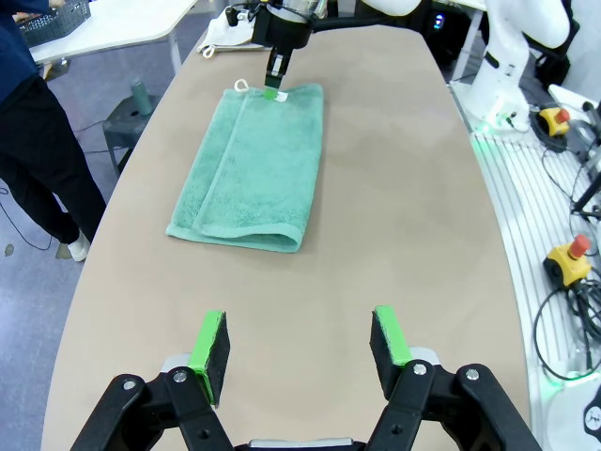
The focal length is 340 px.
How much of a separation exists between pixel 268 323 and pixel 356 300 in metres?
0.108

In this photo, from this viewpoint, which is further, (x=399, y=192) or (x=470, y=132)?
(x=470, y=132)

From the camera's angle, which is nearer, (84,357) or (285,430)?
(285,430)

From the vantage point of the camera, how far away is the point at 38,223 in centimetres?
109.2

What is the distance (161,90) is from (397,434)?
8.178ft

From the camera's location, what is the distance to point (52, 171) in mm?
857

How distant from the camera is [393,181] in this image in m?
0.500

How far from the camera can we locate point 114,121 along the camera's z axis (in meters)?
1.284

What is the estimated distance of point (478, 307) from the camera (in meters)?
0.391

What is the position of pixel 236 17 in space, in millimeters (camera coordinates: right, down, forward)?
(-101, -341, 463)

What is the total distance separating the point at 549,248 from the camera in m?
0.607

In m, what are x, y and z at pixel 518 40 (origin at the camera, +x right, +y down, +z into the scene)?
(0.536, -0.465, 0.614)

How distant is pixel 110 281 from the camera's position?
0.400 meters

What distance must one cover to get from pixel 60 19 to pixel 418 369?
1398 mm

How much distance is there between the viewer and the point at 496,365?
1.142 ft

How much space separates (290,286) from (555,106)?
1.087 meters

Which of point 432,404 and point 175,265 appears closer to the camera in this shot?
point 432,404

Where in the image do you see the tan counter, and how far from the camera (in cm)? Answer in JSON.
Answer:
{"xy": [404, 216], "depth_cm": 46.5}
